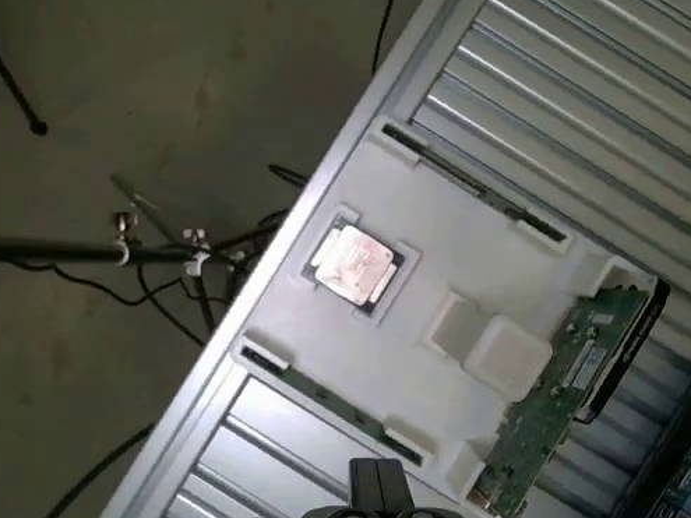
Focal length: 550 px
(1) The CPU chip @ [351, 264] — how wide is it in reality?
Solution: 2.0 in
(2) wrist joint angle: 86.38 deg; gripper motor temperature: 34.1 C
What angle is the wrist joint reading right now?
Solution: The wrist joint is reading 86.38 degrees.
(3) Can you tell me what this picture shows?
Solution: A white tray holding computer parts, including a processor chip and circuit boards, sits on a slatted metal surface, with cables and a dark pole beside it.
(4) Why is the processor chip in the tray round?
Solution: It isn't round; it's roughly square.
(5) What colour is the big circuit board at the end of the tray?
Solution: The big circuit board is green.
